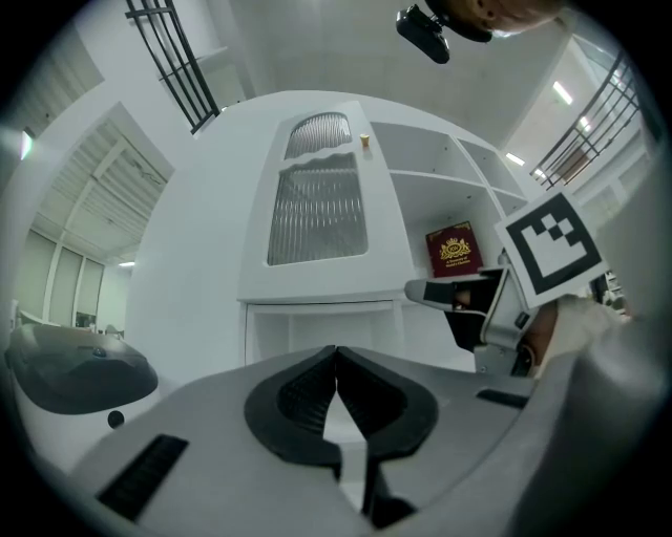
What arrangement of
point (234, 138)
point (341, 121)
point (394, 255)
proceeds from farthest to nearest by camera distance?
point (234, 138)
point (341, 121)
point (394, 255)

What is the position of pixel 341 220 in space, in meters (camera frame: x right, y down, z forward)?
(0.011, -0.086, 0.276)

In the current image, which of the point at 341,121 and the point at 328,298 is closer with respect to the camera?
the point at 328,298

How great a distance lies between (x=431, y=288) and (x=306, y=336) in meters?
0.432

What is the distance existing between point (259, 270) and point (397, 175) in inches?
16.32

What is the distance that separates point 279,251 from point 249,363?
0.219 meters

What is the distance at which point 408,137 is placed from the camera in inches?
20.45

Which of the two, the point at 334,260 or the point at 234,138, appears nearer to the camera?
the point at 334,260

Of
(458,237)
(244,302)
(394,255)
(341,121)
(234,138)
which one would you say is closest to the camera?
(394,255)

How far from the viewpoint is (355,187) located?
11.05 inches

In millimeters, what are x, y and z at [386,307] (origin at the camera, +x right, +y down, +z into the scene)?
(93, 71, 275)

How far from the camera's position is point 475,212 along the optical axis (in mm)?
446

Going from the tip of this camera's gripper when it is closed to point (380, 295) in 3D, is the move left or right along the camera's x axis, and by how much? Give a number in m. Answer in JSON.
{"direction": "right", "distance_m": 0.063}

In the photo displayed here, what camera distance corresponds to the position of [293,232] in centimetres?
30.1

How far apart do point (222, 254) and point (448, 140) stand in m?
1.095

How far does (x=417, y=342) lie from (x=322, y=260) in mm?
462

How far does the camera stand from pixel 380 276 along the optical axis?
0.232 meters

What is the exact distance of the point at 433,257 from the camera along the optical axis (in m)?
0.503

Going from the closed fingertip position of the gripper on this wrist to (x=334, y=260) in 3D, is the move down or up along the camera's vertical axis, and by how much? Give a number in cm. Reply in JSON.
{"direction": "up", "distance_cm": 6.6}

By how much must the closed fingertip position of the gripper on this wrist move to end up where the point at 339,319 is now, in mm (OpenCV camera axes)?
(5, 111, 389)

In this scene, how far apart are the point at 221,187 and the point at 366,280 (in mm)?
904

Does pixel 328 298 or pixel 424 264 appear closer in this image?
pixel 328 298

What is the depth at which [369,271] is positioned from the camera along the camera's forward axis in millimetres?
239

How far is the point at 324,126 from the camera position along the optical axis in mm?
371

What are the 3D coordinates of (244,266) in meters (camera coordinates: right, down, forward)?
(-0.175, -0.003, 0.279)

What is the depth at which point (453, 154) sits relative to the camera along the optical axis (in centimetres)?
48.7

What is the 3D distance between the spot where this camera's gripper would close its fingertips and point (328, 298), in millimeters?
144
